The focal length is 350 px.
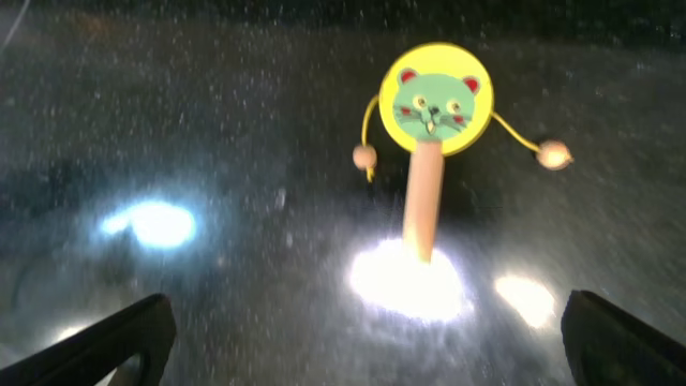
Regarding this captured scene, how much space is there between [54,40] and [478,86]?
24.7cm

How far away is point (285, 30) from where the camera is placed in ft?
0.58

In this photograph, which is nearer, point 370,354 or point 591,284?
point 591,284

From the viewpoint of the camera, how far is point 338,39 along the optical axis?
173 millimetres

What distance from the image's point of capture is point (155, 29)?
0.20 metres

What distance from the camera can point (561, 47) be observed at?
0.495 feet

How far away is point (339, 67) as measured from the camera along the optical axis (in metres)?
0.17

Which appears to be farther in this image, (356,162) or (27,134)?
(27,134)

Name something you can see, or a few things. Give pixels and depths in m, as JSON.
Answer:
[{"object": "black tabletop", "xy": [214, 128], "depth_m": 0.196}, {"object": "rattle drum", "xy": [430, 150], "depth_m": 0.157}]

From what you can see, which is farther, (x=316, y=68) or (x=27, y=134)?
(x=27, y=134)

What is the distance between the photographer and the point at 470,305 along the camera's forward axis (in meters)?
0.18

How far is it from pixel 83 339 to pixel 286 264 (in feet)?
0.43

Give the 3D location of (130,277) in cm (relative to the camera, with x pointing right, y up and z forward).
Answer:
(-13.6, -5.2, 22.4)

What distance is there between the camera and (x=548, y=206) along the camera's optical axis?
0.16 metres

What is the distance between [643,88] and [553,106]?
34 mm

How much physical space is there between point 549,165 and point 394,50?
8.7cm

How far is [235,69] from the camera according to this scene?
18.8 centimetres

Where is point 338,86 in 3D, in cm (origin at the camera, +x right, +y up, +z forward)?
(-0.1, 5.5, 17.6)
